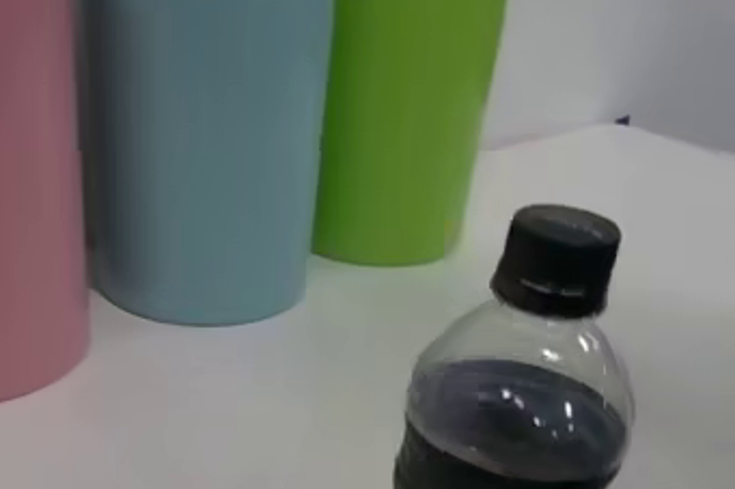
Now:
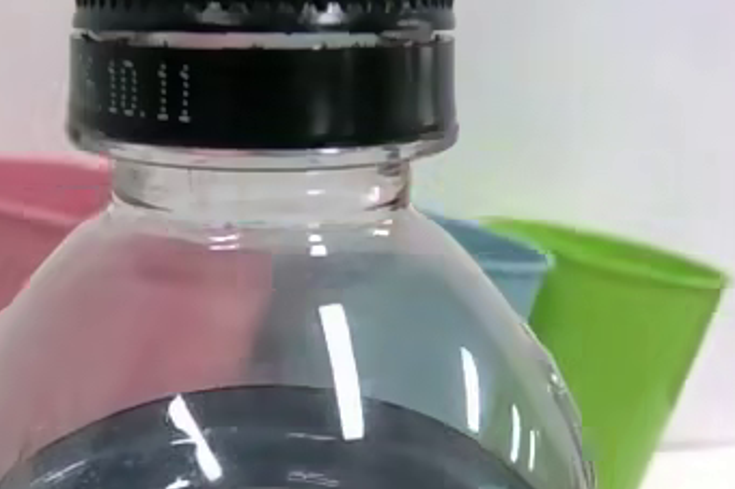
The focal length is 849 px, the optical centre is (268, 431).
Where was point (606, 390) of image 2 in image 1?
[426, 67]
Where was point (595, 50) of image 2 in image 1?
out of view
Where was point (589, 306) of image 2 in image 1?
out of view
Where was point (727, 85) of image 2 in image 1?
out of view
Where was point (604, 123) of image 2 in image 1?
out of view
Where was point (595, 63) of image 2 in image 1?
out of view
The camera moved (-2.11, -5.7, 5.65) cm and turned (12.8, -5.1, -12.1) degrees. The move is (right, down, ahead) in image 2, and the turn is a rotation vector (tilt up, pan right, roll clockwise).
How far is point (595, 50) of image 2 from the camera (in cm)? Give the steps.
In image 1: out of view, so can't triangulate
Depth ≈ 59.7 cm
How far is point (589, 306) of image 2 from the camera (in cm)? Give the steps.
In image 1: out of view, so can't triangulate
Depth ≈ 51.3 cm
